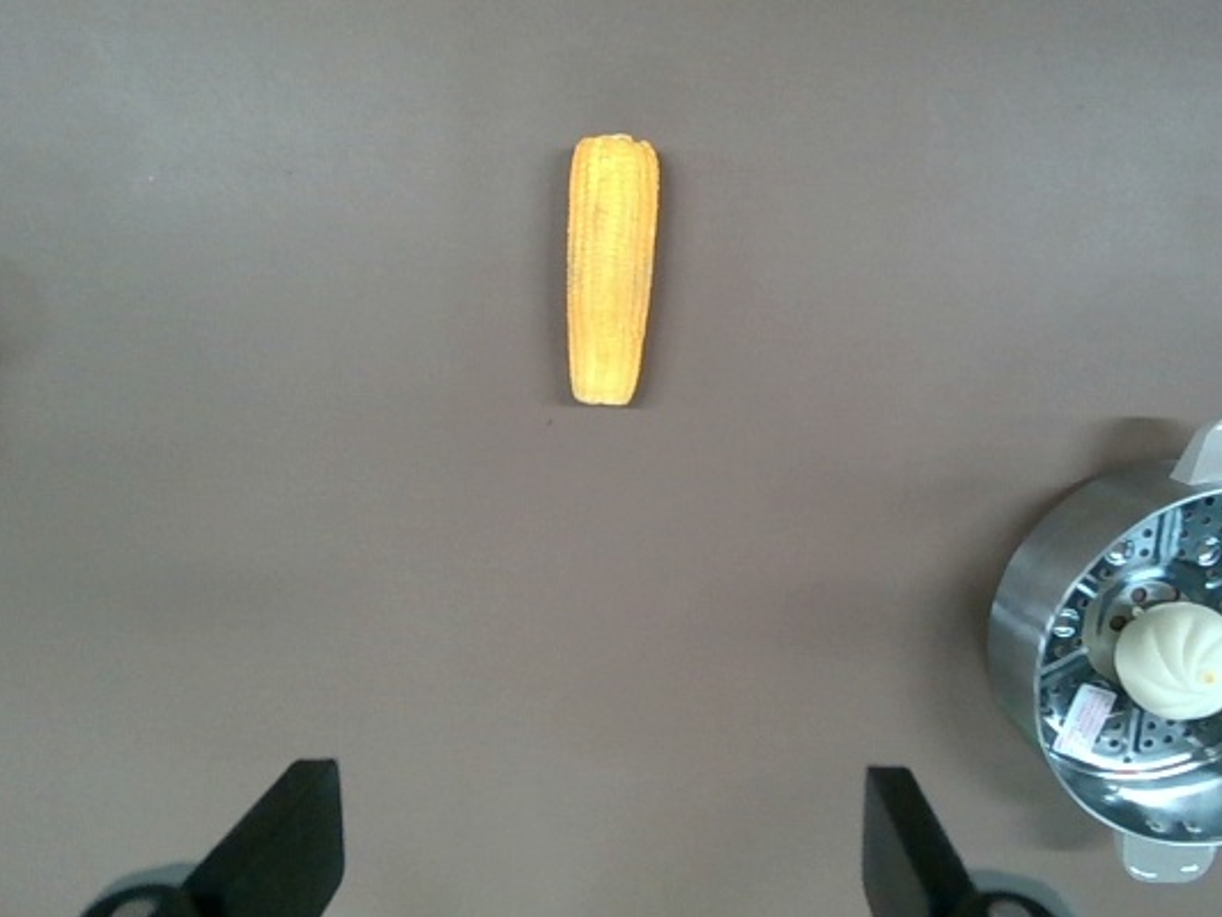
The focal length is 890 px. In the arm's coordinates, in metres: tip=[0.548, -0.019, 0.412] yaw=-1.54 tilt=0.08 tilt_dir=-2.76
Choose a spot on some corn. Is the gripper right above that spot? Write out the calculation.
Corn: at (614, 171)
Spot straight below the gripper: (628, 434)
Error right in the picture ≈ -0.004 m
Error up in the picture ≈ 0.156 m
Picture right, in the arm's axes = (cos(yaw), sin(yaw)) = (cos(-1.54), sin(-1.54)) = (0.031, -1.000)
Picture up, in the arm's axes = (-sin(yaw), cos(yaw)) = (1.000, 0.031)
Move = error right × picture right + error up × picture up = -0.004 × (0.031, -1.000) + 0.156 × (1.000, 0.031) = (0.156, 0.009) m
Target = tip + move = (0.548, -0.019) + (0.156, 0.009) = (0.704, -0.010) m
Distance to move = √(0.156² + 0.009²) = 0.156 m
Lined up (within 0.02 m)? 0.156 ≥ 0.02, so no
